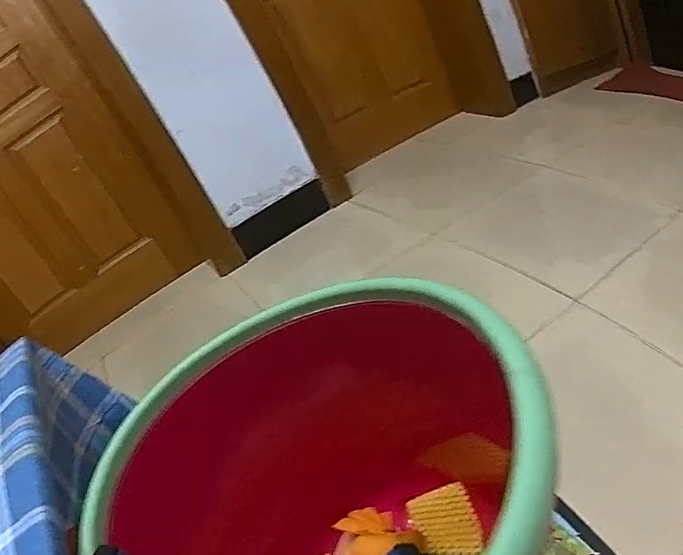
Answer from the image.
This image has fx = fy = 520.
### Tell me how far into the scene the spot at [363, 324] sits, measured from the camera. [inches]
Somewhere near 12.2in.

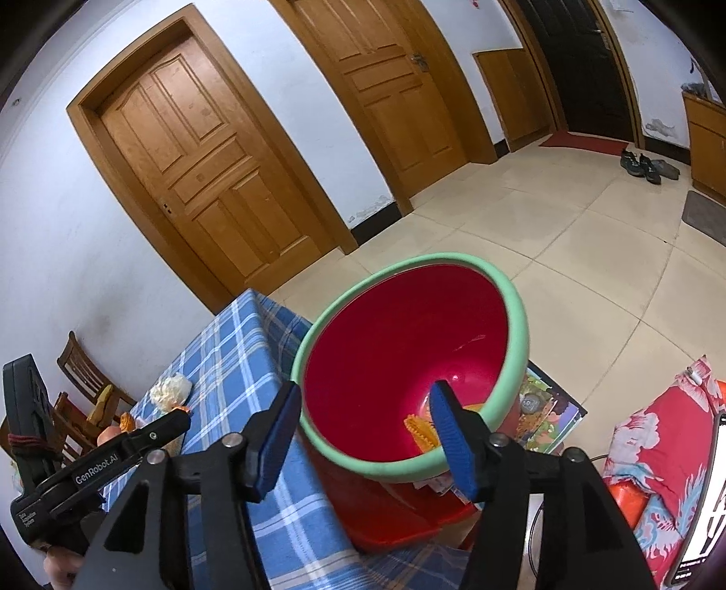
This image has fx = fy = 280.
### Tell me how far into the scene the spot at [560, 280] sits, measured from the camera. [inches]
Somewhere near 32.2in.

